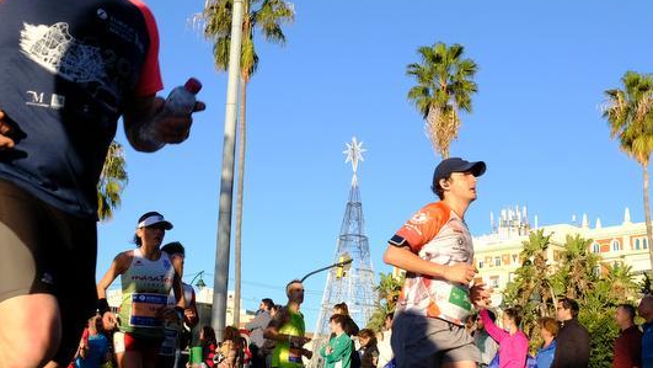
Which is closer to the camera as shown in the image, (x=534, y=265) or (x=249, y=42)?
(x=249, y=42)

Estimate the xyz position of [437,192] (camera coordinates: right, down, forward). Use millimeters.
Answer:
(649, 48, 5771)

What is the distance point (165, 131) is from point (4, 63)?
604 mm

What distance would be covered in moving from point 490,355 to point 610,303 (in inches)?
1478

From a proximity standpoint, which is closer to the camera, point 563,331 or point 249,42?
point 563,331

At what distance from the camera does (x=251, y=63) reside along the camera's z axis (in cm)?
3147

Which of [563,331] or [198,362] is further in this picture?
[198,362]

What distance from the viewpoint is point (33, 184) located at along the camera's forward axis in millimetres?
2457

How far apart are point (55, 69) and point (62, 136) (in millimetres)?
191

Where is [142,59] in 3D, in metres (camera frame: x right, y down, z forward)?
(-0.57, -0.38, 2.96)

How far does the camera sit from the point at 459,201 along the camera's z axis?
560 cm

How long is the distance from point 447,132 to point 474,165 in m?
32.0

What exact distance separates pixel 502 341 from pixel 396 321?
519cm

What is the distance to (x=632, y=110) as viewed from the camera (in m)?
42.9

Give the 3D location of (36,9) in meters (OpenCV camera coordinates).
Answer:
(-0.80, -0.48, 2.66)

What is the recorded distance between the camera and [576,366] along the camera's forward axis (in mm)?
11367

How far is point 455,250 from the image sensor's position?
5.36 metres

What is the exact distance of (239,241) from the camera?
121ft

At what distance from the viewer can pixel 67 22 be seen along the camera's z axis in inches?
105

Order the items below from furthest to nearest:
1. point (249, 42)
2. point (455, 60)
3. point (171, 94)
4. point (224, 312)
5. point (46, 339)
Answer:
point (455, 60), point (249, 42), point (224, 312), point (171, 94), point (46, 339)

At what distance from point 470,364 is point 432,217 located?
82 centimetres

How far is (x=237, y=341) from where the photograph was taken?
17.3m

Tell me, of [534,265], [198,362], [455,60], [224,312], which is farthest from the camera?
[534,265]
